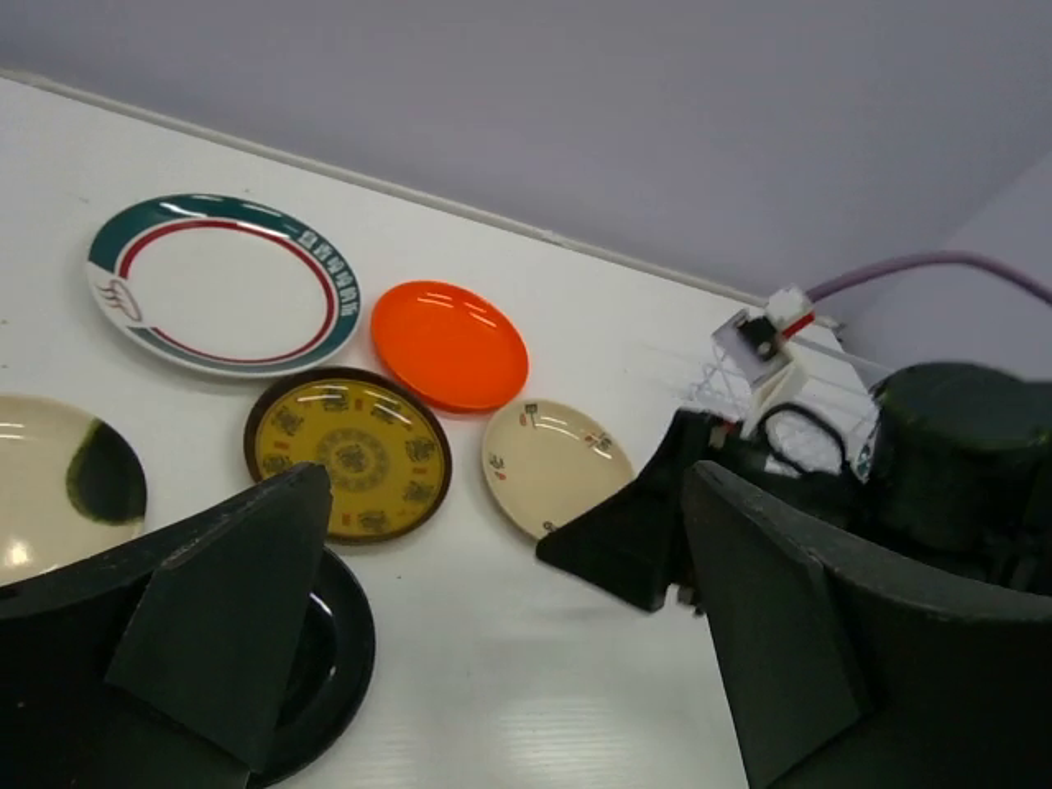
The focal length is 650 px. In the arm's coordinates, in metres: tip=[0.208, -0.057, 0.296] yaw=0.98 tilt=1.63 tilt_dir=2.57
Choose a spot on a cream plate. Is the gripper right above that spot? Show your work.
Cream plate: pixel (553, 464)
Where the gripper would land: (291, 762)
Gap right in the image ~ 0.165 m
Gap up in the image ~ 0.253 m
Image right, in the arm's axes = (cos(yaw), sin(yaw)) = (cos(0.98), sin(0.98)) = (0.557, 0.830)
Image up, in the arm's axes = (-sin(yaw), cos(yaw)) = (-0.830, 0.557)
Move = gap right * image right + gap up * image up = 0.165 * (0.557, 0.830) + 0.253 * (-0.830, 0.557) = (-0.118, 0.278) m
Goal = tip + move = (0.208, -0.057) + (-0.118, 0.278) = (0.090, 0.221) m
Distance to move = sqrt((-0.118)**2 + 0.278**2) = 0.302 m
Lined up (within 0.02 m)? 0.302 >= 0.02, so no
